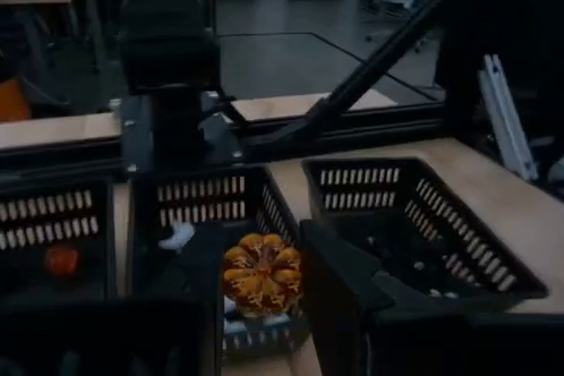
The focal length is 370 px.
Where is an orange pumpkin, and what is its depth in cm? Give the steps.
Location: (261, 275)
Opposite edges: (262, 236), (262, 314)
Apparent span = 314 - 236 = 78 px
Actual span ≈ 2.2 cm
Depth = focal length · actual span / apparent span = 370 · 2.2 / 78 = 10.4 cm
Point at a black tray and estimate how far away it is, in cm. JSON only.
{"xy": [228, 201], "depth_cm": 31.8}
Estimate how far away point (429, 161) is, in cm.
43.4
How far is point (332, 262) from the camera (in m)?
0.079
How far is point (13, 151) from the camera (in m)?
0.381
